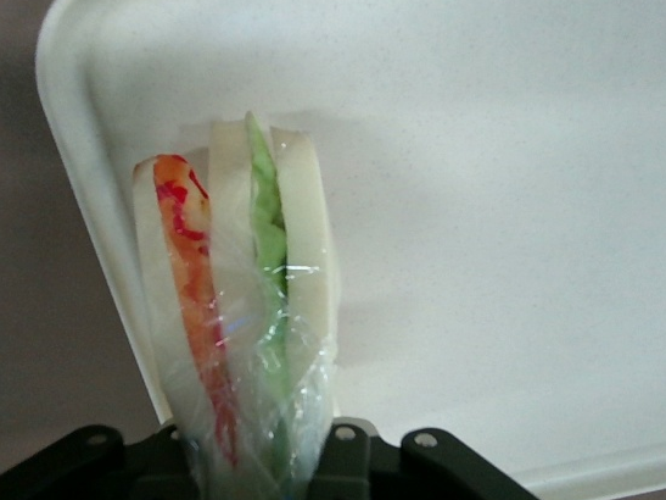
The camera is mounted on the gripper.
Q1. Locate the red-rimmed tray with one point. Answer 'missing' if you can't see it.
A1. missing

Q2. Where in the image can you see the tray? Answer 'missing' if you can't see it.
A2. (505, 165)

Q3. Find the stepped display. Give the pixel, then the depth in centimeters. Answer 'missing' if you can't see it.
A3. missing

Q4. In three-dimensional space, how far apart are the surface at (351, 484) and the surface at (263, 450)?
A4. Looks like 2.0 centimetres.

